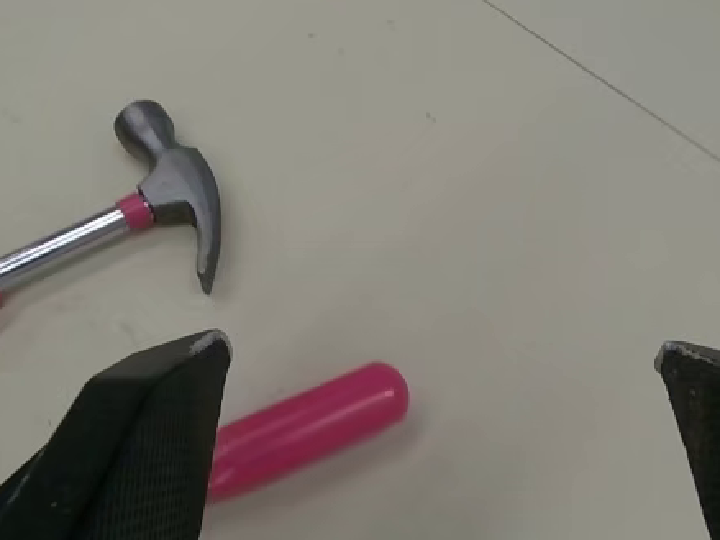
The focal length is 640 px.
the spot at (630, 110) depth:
13 in
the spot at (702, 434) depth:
3 in
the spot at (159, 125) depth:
10 in
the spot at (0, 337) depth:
9 in
